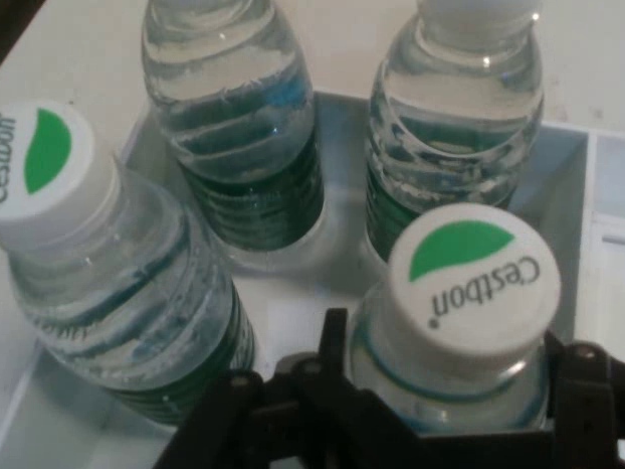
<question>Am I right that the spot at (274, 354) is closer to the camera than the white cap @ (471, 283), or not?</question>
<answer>no</answer>
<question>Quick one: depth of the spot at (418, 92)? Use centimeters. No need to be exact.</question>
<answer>about 20 cm</answer>
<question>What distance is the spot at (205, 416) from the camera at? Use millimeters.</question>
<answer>about 118 mm</answer>
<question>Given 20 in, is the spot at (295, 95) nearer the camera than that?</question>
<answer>yes</answer>
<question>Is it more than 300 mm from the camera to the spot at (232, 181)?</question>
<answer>no</answer>
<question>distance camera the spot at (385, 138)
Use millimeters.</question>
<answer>about 218 mm</answer>
